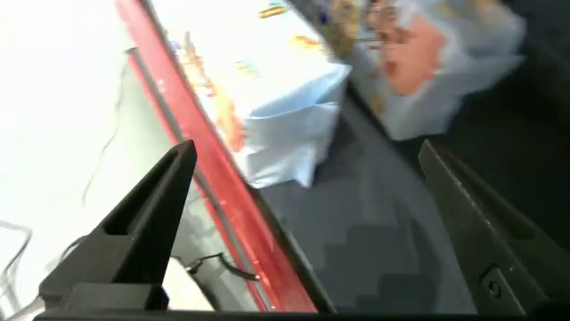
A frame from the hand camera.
Question: Out of the surface at (435,128) and the surface at (153,193), which is closer in?
Answer: The surface at (153,193) is in front.

Question: quick q: the surface at (438,22) farther from cam than the surface at (151,221)?
Answer: Yes

Question: Find the distance between the surface at (35,44) and the camera. [metres]
Answer: Around 1.395 meters.

Question: distance from camera to the surface at (534,36) in metres?
Answer: It's 0.269 meters away.

Question: Has the surface at (284,182) got more than 0.6 meters of space between it and the camera?
Answer: No

Question: Straight-line distance, the surface at (284,182) to the surface at (35,44) in metres?
Answer: Around 1.756 meters.

